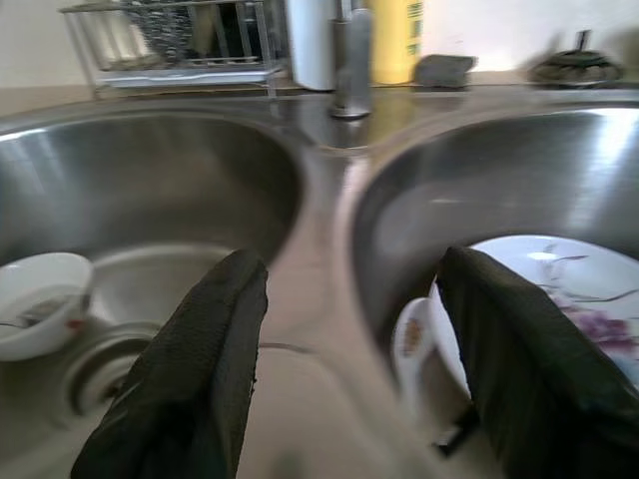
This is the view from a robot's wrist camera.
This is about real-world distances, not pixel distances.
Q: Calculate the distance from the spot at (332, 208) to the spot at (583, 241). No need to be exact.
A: ~26 cm
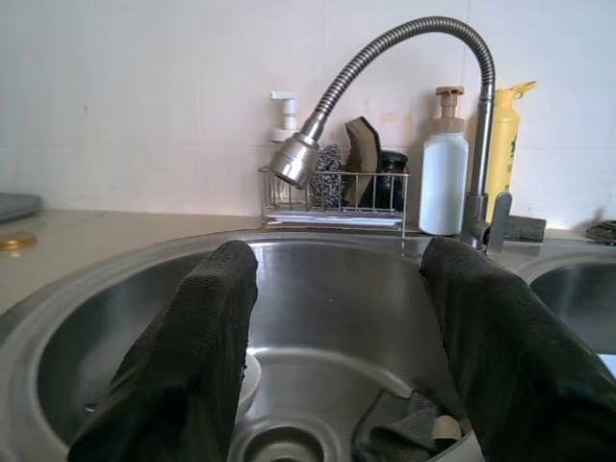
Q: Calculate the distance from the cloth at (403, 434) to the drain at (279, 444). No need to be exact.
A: ~14 cm
